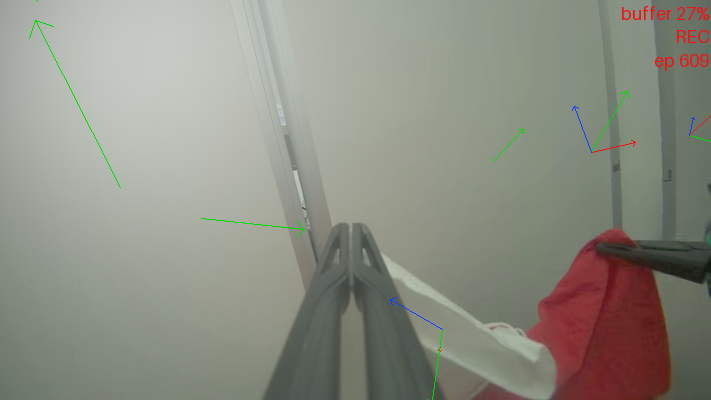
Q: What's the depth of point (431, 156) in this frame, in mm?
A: 557
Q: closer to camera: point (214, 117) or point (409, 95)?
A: point (214, 117)
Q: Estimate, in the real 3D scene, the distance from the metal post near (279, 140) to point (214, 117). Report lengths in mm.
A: 97
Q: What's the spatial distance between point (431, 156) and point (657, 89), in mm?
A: 758
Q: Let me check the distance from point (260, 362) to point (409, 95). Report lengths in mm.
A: 538
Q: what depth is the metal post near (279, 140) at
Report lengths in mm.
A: 433
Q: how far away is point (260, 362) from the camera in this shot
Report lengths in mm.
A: 425
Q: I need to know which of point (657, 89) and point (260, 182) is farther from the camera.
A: point (657, 89)
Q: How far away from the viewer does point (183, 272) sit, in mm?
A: 376
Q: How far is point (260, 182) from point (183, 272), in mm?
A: 166
